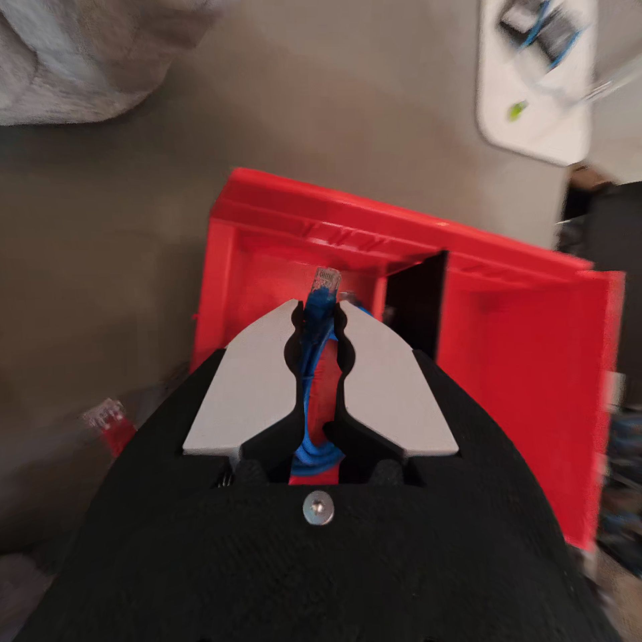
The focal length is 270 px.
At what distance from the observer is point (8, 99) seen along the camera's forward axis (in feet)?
0.475

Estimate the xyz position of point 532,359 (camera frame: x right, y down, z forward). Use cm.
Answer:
(19.5, 3.5, 24.8)

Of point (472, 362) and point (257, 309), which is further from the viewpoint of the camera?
point (472, 362)

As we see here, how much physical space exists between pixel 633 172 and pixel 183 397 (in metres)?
0.607

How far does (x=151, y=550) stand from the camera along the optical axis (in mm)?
45

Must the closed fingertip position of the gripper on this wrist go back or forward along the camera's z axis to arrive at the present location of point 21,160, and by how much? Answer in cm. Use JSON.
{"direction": "forward", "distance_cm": 3.0}

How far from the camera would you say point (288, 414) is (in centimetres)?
7.2

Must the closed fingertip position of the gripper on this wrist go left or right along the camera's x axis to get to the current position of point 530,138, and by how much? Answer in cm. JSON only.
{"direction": "right", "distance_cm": 24.1}

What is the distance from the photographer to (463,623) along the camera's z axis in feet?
0.124

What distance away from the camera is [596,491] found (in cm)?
20.1

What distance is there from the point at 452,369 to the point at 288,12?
35.4cm

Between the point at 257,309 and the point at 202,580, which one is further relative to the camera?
the point at 257,309

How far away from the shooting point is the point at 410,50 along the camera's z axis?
260 mm

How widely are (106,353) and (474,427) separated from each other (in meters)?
0.227

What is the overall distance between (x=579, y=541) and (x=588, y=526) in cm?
1.5

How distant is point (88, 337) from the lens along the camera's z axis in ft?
0.615

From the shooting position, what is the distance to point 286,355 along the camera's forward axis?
0.093 metres

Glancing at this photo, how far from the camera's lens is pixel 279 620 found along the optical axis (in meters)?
0.038

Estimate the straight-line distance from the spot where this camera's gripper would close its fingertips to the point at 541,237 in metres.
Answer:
0.334

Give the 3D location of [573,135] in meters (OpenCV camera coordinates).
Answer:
(0.309, -0.227, 0.329)

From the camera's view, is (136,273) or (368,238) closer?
(368,238)

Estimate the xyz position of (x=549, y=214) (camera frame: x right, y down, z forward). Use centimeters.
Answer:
(27.7, -13.0, 32.7)

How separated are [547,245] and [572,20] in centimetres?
23.7

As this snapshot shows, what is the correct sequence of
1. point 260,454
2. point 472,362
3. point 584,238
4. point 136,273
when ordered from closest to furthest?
point 260,454
point 136,273
point 472,362
point 584,238

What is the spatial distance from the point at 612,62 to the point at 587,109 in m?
0.085

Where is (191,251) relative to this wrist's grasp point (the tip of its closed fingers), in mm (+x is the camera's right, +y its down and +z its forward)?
(-99, -45, 62)

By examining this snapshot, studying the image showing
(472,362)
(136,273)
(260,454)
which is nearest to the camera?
(260,454)
